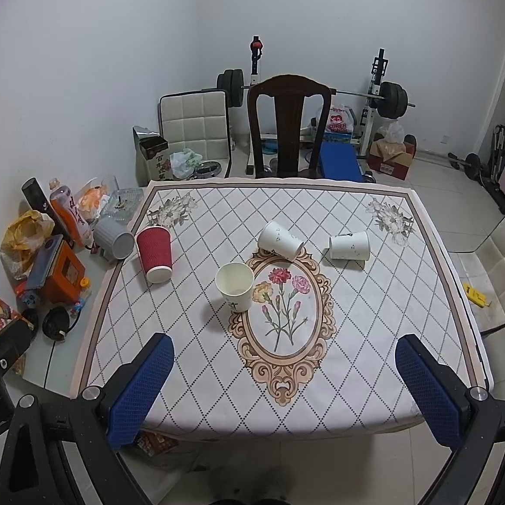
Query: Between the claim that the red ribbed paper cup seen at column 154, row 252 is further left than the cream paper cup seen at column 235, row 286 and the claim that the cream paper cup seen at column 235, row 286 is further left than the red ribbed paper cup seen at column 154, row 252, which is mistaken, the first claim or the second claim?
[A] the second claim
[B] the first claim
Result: [A] the second claim
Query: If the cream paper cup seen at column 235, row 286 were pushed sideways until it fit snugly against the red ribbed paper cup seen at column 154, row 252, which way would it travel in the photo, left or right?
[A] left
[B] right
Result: [A] left
